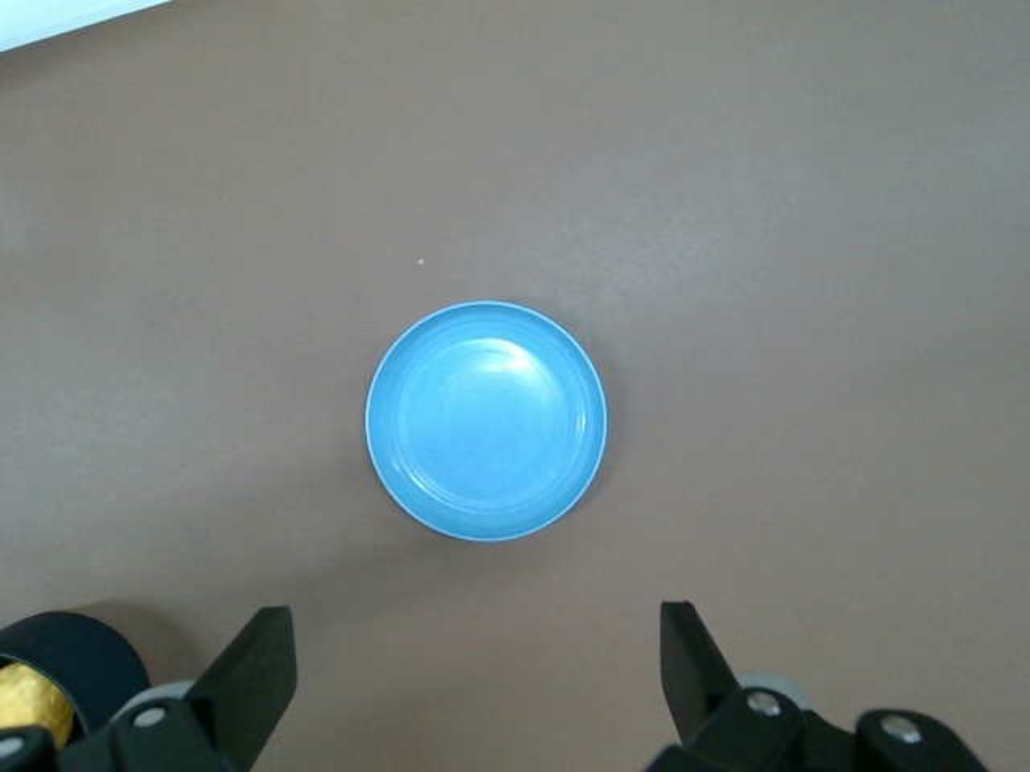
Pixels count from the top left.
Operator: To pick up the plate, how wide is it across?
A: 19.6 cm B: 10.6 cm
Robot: A
